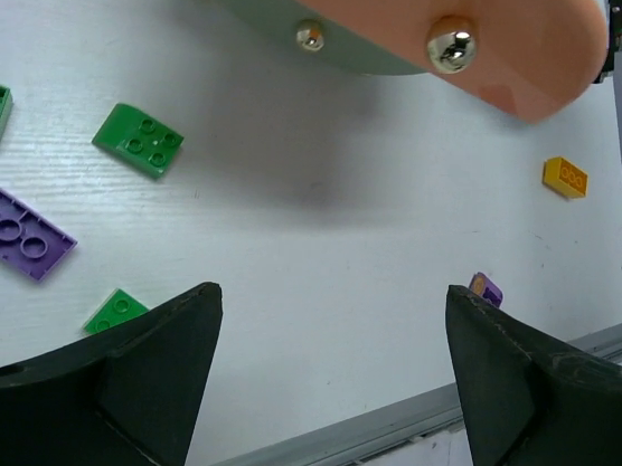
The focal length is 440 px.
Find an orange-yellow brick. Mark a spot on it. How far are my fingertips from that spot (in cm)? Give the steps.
Where the fingertips would meet: pixel (331, 293), depth ≈ 14.9 cm
Orange-yellow brick: pixel (563, 176), depth ≈ 55.0 cm
Forward = object depth - fingertip depth = 55.0 - 14.9 = 40.1 cm
Right of the fingertips ≈ 27.8 cm
Down from the fingertips ≈ -10.3 cm
Total distance = √(forward² + right² + down²) = √(40.1² + 27.8² + (-10.3)²) = 49.9 cm
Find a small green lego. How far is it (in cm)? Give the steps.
Position in the image: (128, 134)
Opposite edges: (126, 161), (151, 118)
Apparent size = √((151 - 126)² + (161 - 118)²) = 50 px
Actual size ≈ 3.4 cm
Distance from the camera = focal length · actual size / apparent size = 440 · 3.4 / 50 = 29.9 cm
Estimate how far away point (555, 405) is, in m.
0.070
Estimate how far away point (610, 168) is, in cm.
65.5
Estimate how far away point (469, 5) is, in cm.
17.3
